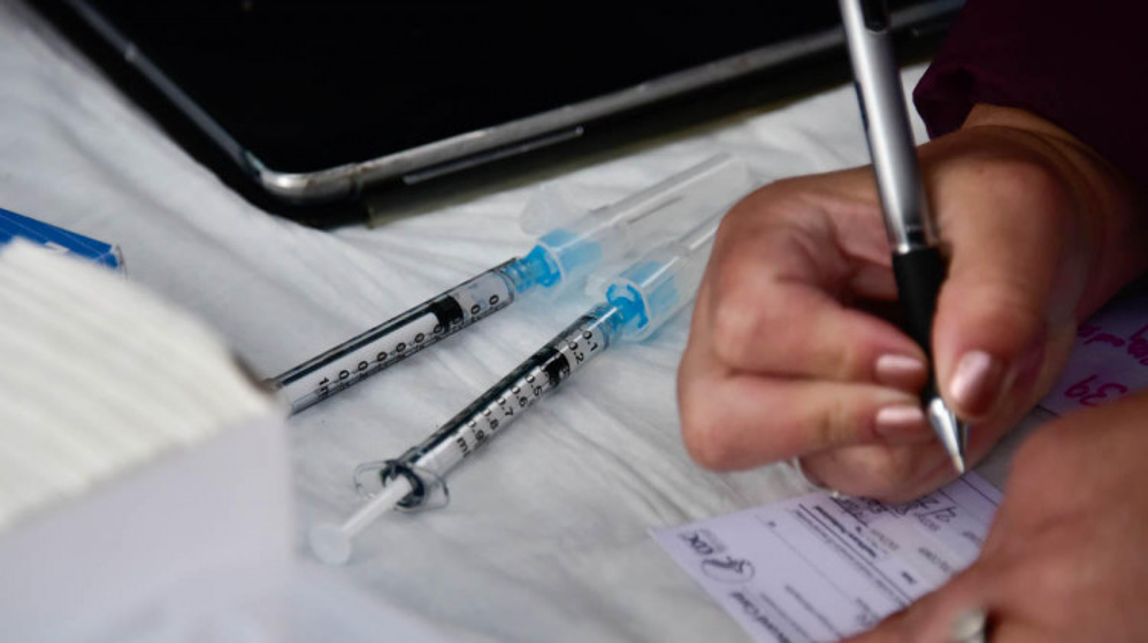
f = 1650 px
1. What is the true 3D distance from the syringe at (x=516, y=277) to the syringe barrel at (x=397, y=337)?
3.8 centimetres
